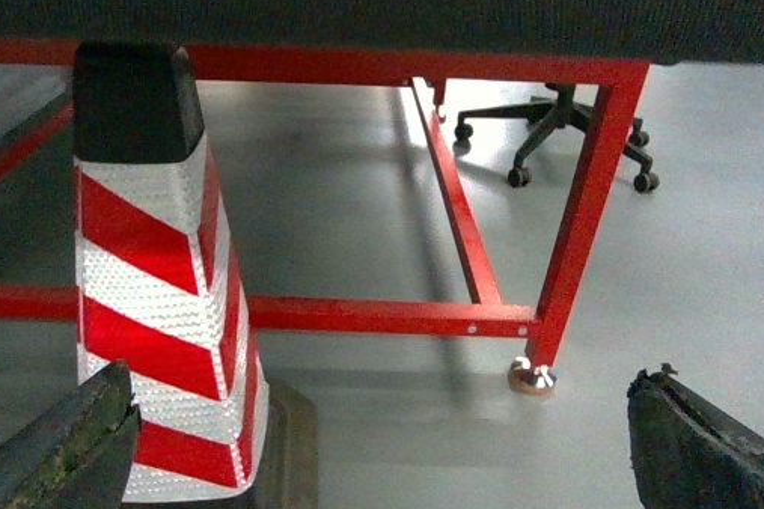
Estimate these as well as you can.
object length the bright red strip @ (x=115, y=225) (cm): 11.9
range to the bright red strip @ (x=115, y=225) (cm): 55.6
